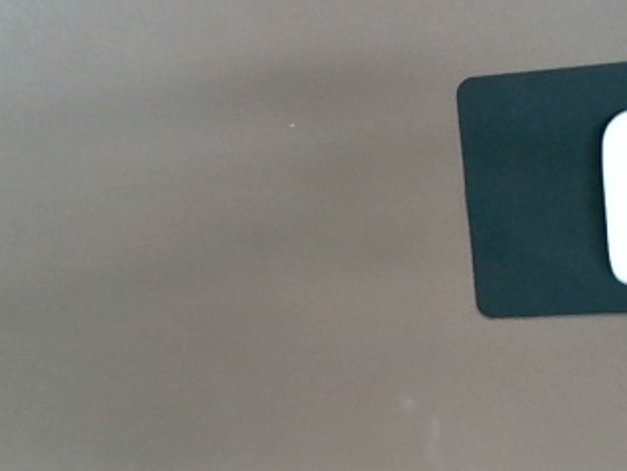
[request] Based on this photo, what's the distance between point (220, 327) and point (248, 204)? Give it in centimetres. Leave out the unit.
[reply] 9.9
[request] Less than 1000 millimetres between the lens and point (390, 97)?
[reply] yep
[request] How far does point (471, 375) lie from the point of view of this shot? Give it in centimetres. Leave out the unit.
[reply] 53.2
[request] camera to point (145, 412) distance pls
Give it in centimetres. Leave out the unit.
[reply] 60.5
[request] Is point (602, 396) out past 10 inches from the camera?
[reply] yep
